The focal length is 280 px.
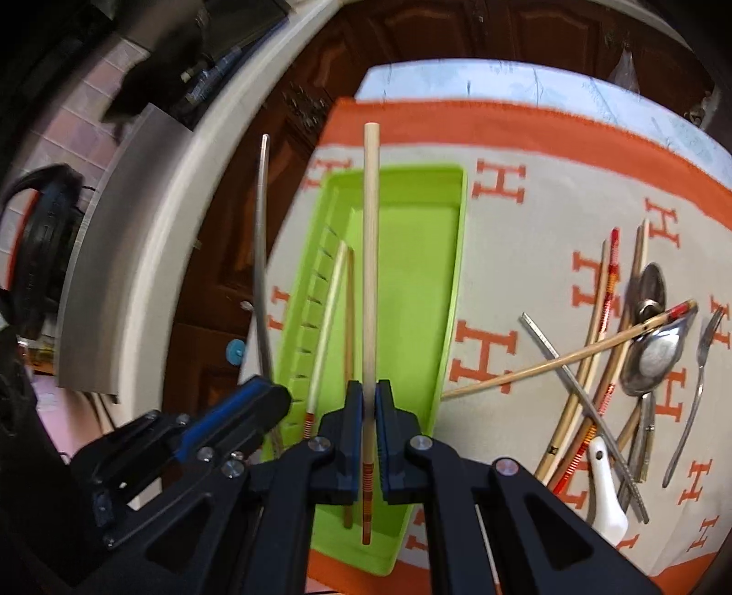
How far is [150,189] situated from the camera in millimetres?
239

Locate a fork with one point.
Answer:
[707, 339]

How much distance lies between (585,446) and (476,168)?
24.6 centimetres

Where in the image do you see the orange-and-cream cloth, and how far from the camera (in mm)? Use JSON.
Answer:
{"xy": [525, 219], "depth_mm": 191}

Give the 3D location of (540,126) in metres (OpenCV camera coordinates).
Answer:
(0.177, -0.192, 0.194)

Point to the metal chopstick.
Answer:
[260, 256]

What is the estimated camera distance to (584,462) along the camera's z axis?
5.37 inches

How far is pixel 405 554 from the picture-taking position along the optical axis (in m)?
0.169

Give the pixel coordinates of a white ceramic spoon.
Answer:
(603,494)

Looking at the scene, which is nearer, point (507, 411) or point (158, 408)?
point (507, 411)

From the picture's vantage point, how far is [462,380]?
189mm

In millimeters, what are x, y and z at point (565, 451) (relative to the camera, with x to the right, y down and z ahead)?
(143, 99, 146)

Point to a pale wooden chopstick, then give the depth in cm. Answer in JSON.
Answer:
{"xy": [370, 256], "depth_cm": 10.3}

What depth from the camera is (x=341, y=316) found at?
0.231m

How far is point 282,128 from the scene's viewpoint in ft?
1.202

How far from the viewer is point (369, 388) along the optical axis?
0.113 meters

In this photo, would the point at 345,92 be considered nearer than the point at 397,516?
No

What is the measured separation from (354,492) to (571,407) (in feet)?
0.557

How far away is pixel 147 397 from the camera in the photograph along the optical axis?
22.5 cm

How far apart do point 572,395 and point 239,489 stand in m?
0.201

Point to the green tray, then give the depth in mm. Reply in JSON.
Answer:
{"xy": [421, 256], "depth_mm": 216}

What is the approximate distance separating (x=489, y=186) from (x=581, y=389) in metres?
0.178

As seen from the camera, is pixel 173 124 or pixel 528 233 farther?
pixel 173 124
